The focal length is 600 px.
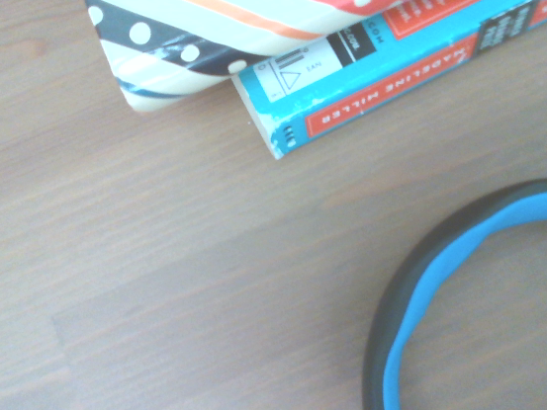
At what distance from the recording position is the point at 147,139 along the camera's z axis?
0.691 ft

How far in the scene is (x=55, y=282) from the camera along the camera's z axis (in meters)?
0.204

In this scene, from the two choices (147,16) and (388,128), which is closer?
(147,16)

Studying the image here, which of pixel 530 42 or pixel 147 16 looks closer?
pixel 147 16

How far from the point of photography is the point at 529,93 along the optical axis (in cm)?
20.3

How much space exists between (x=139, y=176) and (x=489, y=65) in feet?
0.413

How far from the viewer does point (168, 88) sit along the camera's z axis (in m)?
0.148

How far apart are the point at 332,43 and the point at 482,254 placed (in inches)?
3.23

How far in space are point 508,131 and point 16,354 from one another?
0.180 m

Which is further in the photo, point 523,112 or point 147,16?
point 523,112

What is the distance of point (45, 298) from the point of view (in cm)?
20.4

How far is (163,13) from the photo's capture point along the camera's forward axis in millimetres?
146

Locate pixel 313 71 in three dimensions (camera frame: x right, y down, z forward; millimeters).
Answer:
(12, -40, 179)

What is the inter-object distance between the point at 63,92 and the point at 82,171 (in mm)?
30

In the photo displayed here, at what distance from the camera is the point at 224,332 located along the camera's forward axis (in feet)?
0.647

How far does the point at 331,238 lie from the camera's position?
0.654 feet

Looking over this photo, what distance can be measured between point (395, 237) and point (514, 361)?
0.172ft

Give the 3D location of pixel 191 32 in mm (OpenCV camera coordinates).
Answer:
(-20, -42, 146)

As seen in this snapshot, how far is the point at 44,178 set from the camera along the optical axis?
0.692 ft

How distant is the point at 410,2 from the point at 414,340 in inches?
4.10

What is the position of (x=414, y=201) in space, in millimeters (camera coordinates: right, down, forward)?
(47, -1, 200)
